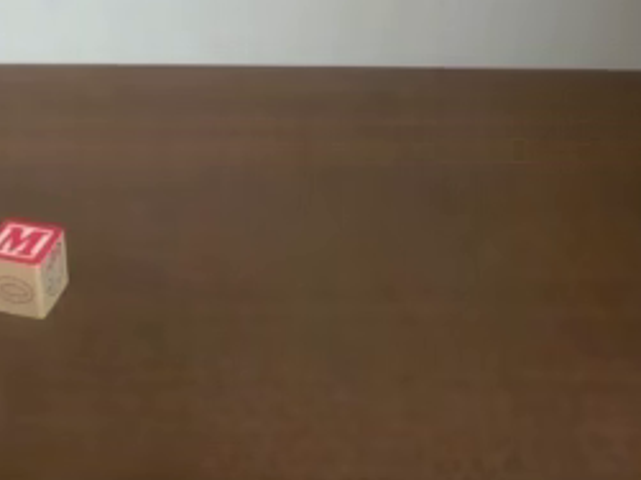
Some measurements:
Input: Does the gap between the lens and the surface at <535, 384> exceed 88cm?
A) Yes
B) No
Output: B
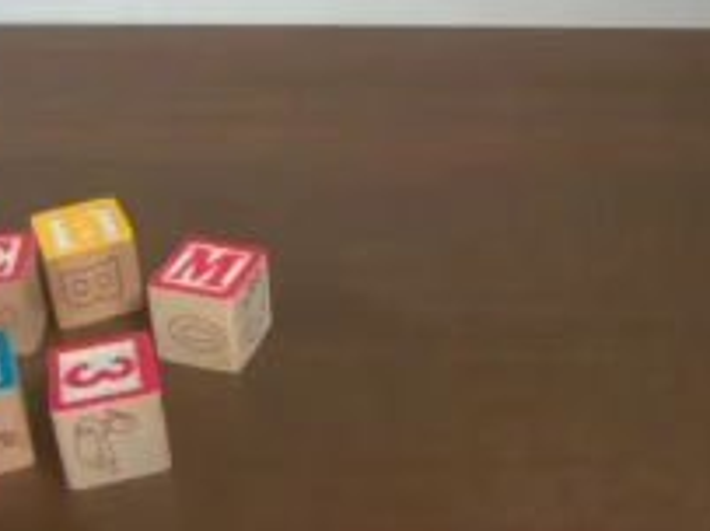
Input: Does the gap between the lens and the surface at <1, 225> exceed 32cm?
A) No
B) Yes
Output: B
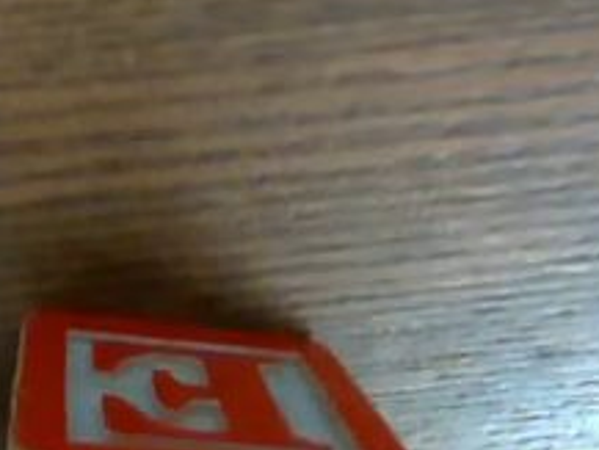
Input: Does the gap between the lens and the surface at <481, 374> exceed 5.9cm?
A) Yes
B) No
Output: A
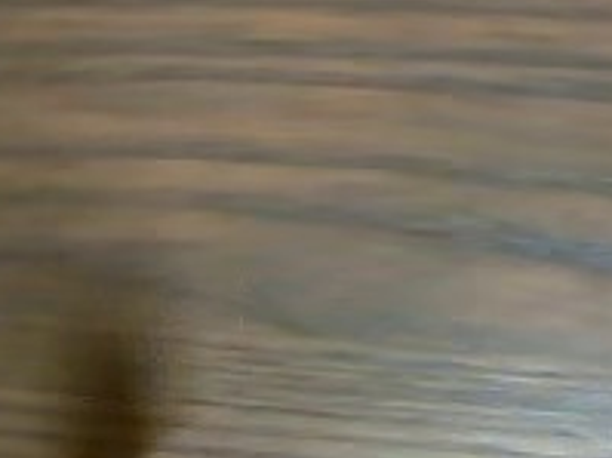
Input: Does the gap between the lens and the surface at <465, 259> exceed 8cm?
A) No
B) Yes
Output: B
